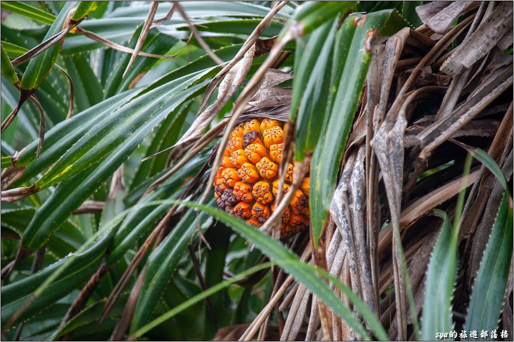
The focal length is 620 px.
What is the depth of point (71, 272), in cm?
122.5
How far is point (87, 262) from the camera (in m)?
1.236
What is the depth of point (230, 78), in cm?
96.5
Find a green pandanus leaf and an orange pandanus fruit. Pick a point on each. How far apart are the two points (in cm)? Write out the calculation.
Green pandanus leaf: pixel (340, 110), depth ~ 81.6 cm
Orange pandanus fruit: pixel (259, 177), depth ~ 99.8 cm
Offset across the image ~ 13.9 cm
Depth offset = 99.8 - 81.6 = 18.2 cm
Total distance = sqrt(offset across the image**2 + depth offset**2) = sqrt(13.9**2 + 18.2**2) = 22.9 cm
